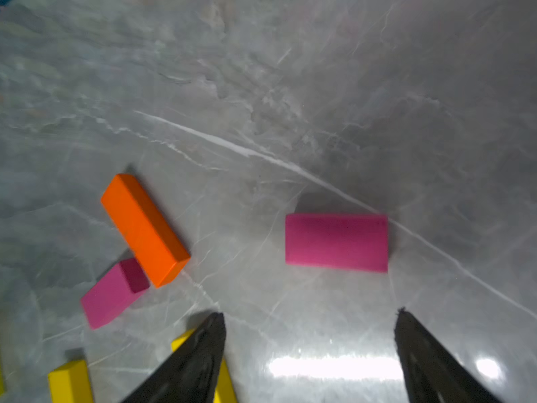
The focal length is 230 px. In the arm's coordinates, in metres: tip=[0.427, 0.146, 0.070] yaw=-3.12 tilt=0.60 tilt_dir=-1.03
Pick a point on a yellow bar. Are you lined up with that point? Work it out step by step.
Yellow bar: at (225, 382)
Going straight down, the gripper lands at: (329, 285)
Gap right in the picture ~ -0.076 m
Gap up in the picture ~ -0.070 m
Picture right, in the arm's axes = (cos(yaw), sin(yaw)) = (cos(-3.12), sin(-3.12)) = (-1.000, -0.022)
Picture up, in the arm's axes = (-sin(yaw), cos(yaw)) = (0.022, -1.000)
Move = gap right * picture right + gap up * picture up = -0.076 * (-1.000, -0.022) + (-0.070) * (0.022, -1.000) = (0.074, 0.072) m
New position = tip + move = (0.427, 0.146) + (0.074, 0.072) = (0.501, 0.218) m
Length of the move = sqrt(0.074**2 + 0.072**2) = 0.103 m
Lined up (within 0.02 m)? 0.103 >= 0.02, so no
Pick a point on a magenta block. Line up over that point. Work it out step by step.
Magenta block: at (343, 241)
Going straight down, the gripper lands at: (329, 285)
Gap right in the picture ~ 0.011 m
Gap up in the picture ~ 0.029 m
Picture right, in the arm's axes = (cos(yaw), sin(yaw)) = (cos(-3.12), sin(-3.12)) = (-1.000, -0.022)
Picture up, in the arm's axes = (-sin(yaw), cos(yaw)) = (0.022, -1.000)
Move = gap right * picture right + gap up * picture up = 0.011 * (-1.000, -0.022) + 0.029 * (0.022, -1.000) = (-0.010, -0.029) m
New position = tip + move = (0.427, 0.146) + (-0.010, -0.029) = (0.417, 0.117) m
Length of the move = sqrt((-0.010)**2 + (-0.029)**2) = 0.031 m
Lined up already (within 0.02 m)? 0.031 >= 0.02, so no
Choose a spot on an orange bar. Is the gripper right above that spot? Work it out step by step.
Orange bar: at (162, 255)
Going straight down, the gripper lands at: (329, 285)
Gap right in the picture ~ -0.126 m
Gap up in the picture ~ 0.013 m
Picture right, in the arm's axes = (cos(yaw), sin(yaw)) = (cos(-3.12), sin(-3.12)) = (-1.000, -0.022)
Picture up, in the arm's axes = (-sin(yaw), cos(yaw)) = (0.022, -1.000)
Move = gap right * picture right + gap up * picture up = -0.126 * (-1.000, -0.022) + 0.013 * (0.022, -1.000) = (0.126, -0.010) m
New position = tip + move = (0.427, 0.146) + (0.126, -0.010) = (0.553, 0.136) m
Length of the move = sqrt(0.126**2 + (-0.010)**2) = 0.126 m
Lined up (within 0.02 m)? 0.126 >= 0.02, so no
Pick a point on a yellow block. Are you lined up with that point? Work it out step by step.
Yellow block: at (68, 378)
Going straight down, the gripper lands at: (329, 285)
Gap right in the picture ~ -0.238 m
Gap up in the picture ~ -0.098 m
Picture right, in the arm's axes = (cos(yaw), sin(yaw)) = (cos(-3.12), sin(-3.12)) = (-1.000, -0.022)
Picture up, in the arm's axes = (-sin(yaw), cos(yaw)) = (0.022, -1.000)
Move = gap right * picture right + gap up * picture up = -0.238 * (-1.000, -0.022) + (-0.098) * (0.022, -1.000) = (0.236, 0.103) m
New position = tip + move = (0.427, 0.146) + (0.236, 0.103) = (0.663, 0.249) m
Length of the move = sqrt(0.236**2 + 0.103**2) = 0.257 m
Lined up (within 0.02 m)? 0.257 >= 0.02, so no
